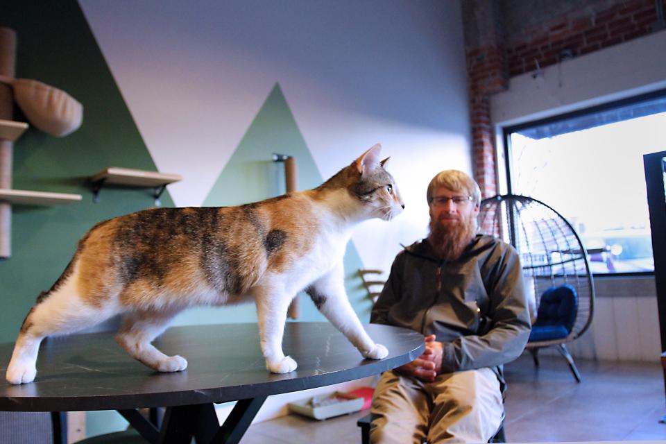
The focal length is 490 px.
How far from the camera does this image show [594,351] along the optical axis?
4328 mm

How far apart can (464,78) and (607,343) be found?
2892 mm

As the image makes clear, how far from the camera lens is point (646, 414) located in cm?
276

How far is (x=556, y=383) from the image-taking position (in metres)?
3.60

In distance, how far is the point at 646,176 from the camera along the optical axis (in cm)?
266

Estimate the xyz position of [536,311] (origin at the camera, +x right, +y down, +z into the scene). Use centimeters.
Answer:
(170, 75, 409)

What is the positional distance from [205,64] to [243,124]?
1.42 feet

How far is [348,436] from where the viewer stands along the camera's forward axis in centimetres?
266

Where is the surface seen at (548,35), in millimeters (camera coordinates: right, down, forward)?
(2104, -1819, 4793)

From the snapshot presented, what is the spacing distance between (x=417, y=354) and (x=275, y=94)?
2.67 metres

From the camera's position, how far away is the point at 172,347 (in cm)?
137

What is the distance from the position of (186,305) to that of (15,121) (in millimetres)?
1917

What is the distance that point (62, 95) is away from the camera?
7.38 ft

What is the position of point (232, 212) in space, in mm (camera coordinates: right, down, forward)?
(-213, -20, 1035)

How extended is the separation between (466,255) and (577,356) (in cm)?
338

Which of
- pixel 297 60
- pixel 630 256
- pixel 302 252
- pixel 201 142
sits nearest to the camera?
pixel 302 252

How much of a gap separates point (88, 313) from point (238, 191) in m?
2.29

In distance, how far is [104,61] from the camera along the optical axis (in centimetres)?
268

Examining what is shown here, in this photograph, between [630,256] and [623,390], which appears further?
[630,256]

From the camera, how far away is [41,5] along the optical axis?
2.51 metres

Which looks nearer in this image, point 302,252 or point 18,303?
point 302,252

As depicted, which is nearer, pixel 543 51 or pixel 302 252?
pixel 302 252

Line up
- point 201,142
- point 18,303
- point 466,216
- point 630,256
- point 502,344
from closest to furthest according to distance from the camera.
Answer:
point 502,344, point 466,216, point 18,303, point 201,142, point 630,256
